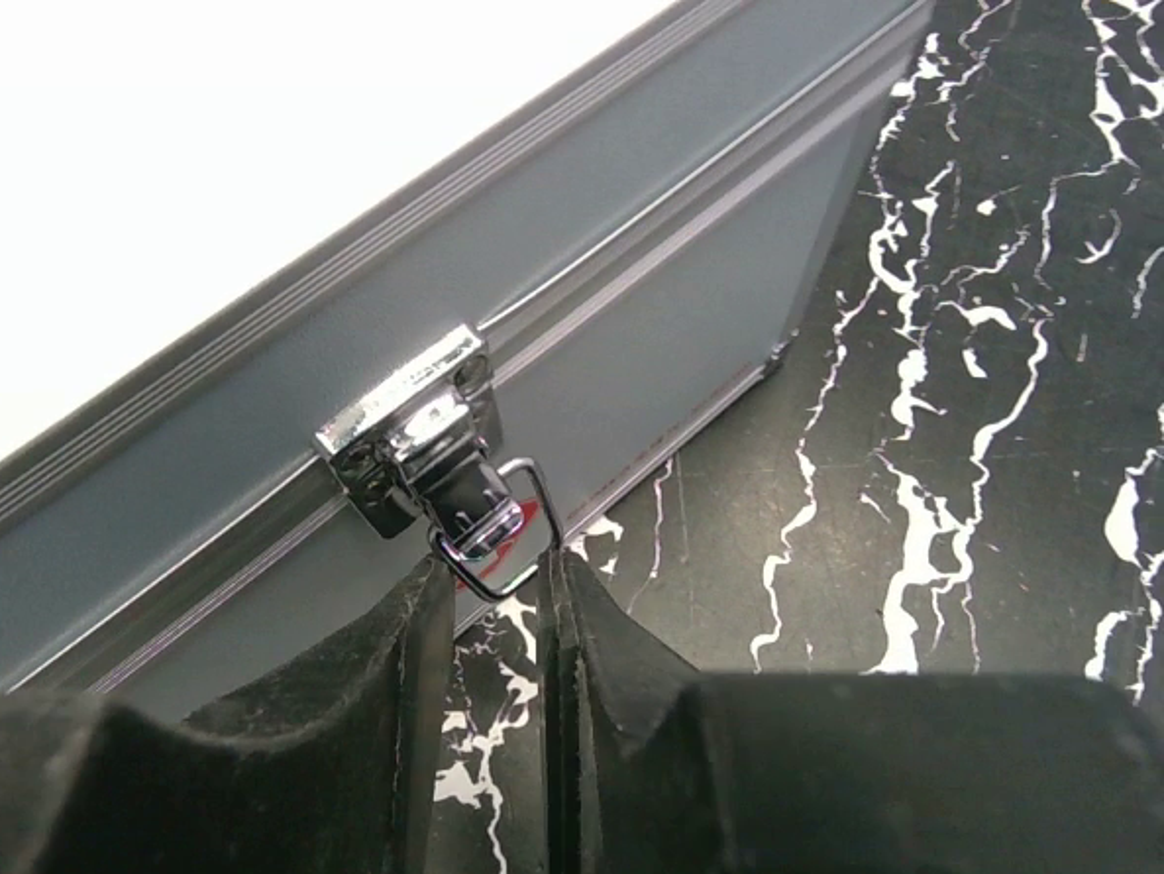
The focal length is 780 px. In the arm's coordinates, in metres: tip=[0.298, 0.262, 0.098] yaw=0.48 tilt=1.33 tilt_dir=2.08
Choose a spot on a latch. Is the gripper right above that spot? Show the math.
Latch: at (407, 450)
Spot straight below the gripper: (495, 565)
Gap right in the picture ≈ -0.008 m
Gap up in the picture ≈ 0.004 m
Picture right, in the arm's axes = (cos(yaw), sin(yaw)) = (cos(0.48), sin(0.48)) = (0.887, 0.462)
Picture up, in the arm's axes = (-sin(yaw), cos(yaw)) = (-0.462, 0.887)
Move = gap right * picture right + gap up * picture up = -0.008 * (0.887, 0.462) + 0.004 * (-0.462, 0.887) = (-0.009, 0.000) m
Target = tip + move = (0.298, 0.262) + (-0.009, 0.000) = (0.289, 0.262) m
Distance to move = sqrt((-0.009)^2 + 0.000^2) = 0.009 m
Lined up (within 0.02 m)? 0.009 < 0.02, so yes
